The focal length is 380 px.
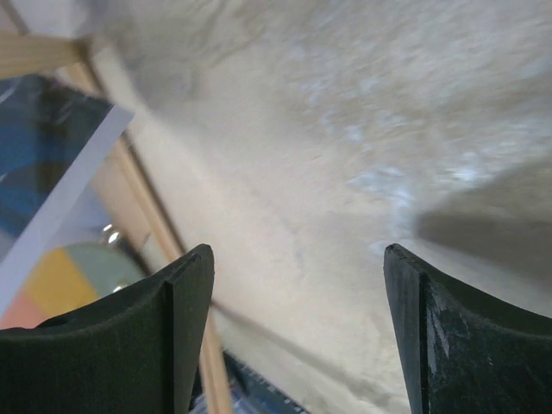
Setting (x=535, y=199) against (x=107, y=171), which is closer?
(x=535, y=199)

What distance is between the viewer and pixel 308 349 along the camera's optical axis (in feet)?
1.01

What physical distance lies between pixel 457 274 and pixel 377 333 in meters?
0.08

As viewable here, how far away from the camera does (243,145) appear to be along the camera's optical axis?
21.6 centimetres

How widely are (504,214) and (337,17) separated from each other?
8.4 cm

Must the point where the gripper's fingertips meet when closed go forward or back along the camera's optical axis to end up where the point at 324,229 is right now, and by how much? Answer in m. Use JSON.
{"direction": "forward", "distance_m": 0.048}

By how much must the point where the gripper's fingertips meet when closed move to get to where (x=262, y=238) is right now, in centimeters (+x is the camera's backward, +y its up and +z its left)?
(-11.3, -0.4, 1.8)

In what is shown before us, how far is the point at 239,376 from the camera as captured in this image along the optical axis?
0.60m

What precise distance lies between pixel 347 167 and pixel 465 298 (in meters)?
0.08

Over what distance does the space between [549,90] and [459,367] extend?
0.230 ft

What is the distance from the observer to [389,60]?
118mm

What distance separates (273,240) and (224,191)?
0.05 m

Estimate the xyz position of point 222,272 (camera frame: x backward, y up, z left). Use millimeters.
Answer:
(-378, -66, 52)

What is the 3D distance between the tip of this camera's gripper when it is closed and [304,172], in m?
0.05

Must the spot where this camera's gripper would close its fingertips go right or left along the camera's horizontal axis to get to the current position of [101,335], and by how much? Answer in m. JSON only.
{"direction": "left", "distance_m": 0.040}

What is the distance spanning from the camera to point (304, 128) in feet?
0.55

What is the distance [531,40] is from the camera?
0.09 m

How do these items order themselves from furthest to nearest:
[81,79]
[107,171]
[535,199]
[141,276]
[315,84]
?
[141,276] → [107,171] → [81,79] → [315,84] → [535,199]

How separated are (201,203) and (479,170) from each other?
245mm

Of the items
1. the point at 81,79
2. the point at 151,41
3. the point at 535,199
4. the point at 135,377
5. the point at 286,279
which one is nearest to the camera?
the point at 135,377

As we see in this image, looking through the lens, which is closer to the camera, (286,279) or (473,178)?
(473,178)

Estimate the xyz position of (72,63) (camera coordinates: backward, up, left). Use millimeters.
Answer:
(-331, 122, 172)

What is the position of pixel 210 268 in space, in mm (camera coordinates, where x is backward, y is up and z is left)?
(-146, -24, 25)

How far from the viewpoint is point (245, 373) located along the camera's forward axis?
0.56 metres

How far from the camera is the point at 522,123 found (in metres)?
0.10

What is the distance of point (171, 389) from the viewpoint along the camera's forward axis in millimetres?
102
